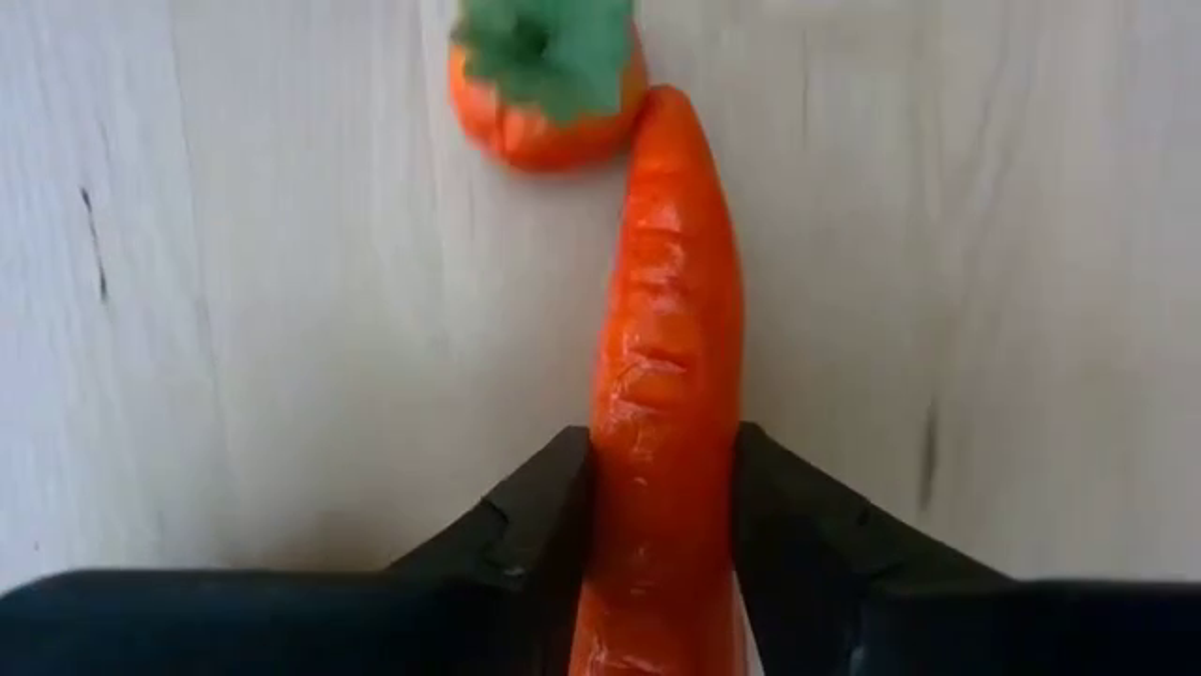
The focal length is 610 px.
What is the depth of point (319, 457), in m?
0.123
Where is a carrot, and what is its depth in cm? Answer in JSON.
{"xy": [657, 626], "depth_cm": 9.2}
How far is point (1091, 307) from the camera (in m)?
0.126
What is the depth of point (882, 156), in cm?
12.2
